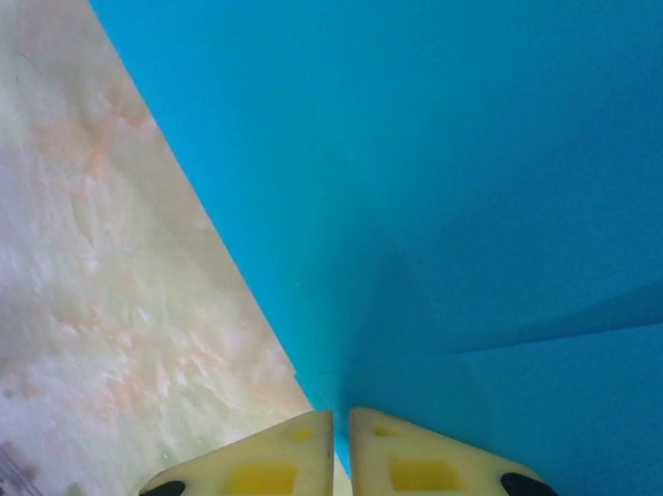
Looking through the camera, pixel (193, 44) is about 8.8 centimetres away.
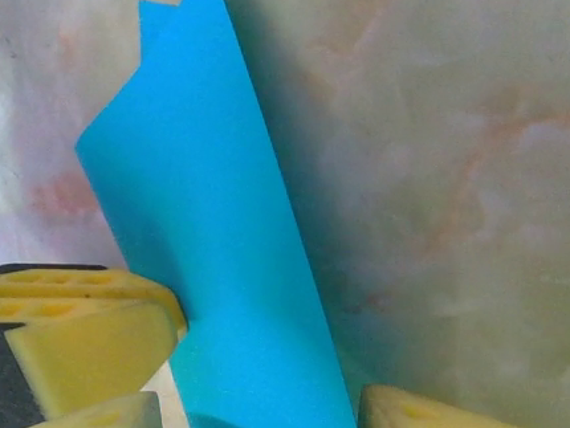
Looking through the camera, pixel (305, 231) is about 10.6 centimetres away.
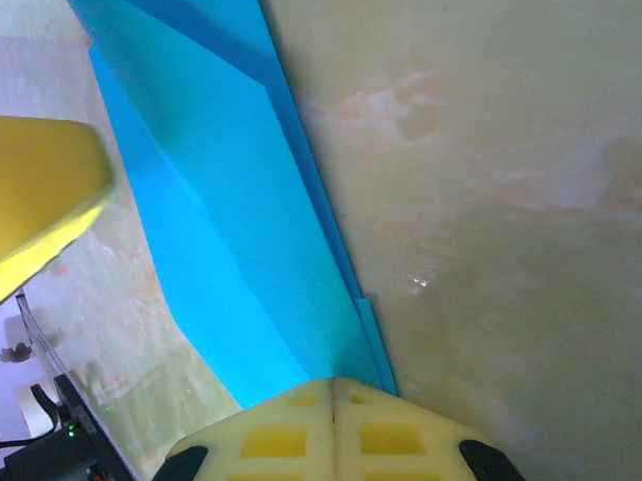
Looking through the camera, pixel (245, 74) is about 8.3 centimetres away.
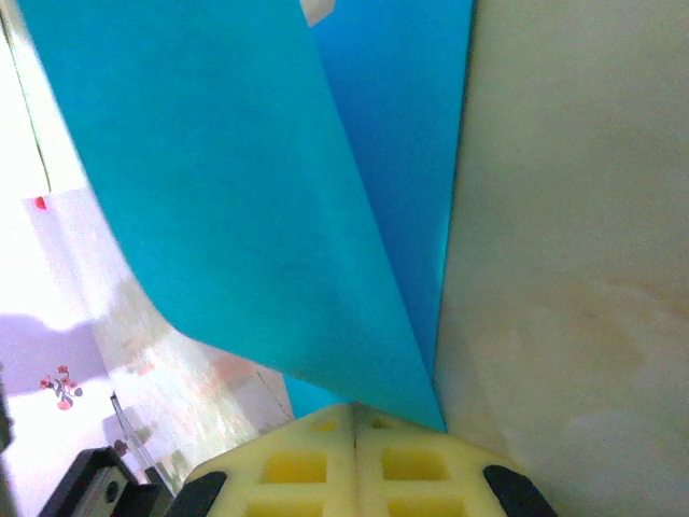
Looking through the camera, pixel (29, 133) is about 38.8 centimetres away.
